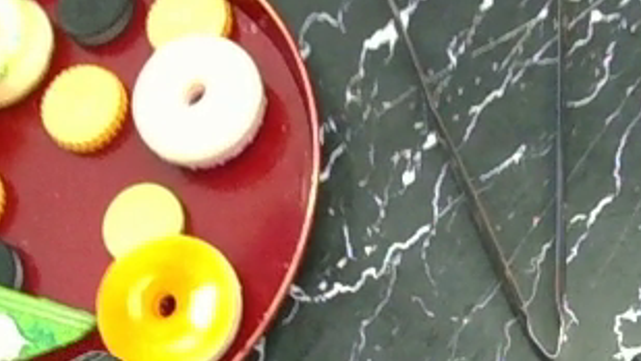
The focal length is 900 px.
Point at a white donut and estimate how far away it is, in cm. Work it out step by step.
Location: (198, 90)
Edges: (133, 101), (264, 101)
Apparent size = 264 − 133 = 131 px
True size ≈ 7.1 cm
Depth = focal length × true size / apparent size = 900 × 7.1 / 131 = 48.8 cm
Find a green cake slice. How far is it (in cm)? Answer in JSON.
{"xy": [3, 328], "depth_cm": 43.4}
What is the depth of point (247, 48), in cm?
49.3
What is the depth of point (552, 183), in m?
0.442
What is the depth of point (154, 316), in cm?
43.0
